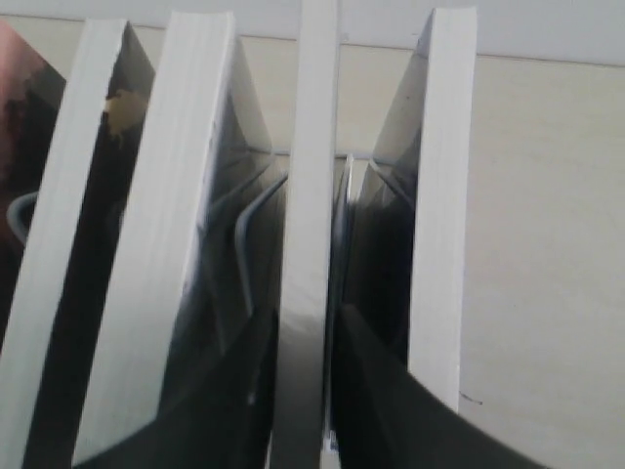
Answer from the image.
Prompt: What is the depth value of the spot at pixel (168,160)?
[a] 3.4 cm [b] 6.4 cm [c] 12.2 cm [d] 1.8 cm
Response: c

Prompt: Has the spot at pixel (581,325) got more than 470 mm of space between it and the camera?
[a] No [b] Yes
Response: a

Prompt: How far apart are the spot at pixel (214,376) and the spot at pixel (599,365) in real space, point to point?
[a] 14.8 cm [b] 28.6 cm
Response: b

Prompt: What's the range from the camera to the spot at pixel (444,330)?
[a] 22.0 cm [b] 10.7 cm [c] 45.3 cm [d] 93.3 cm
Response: b

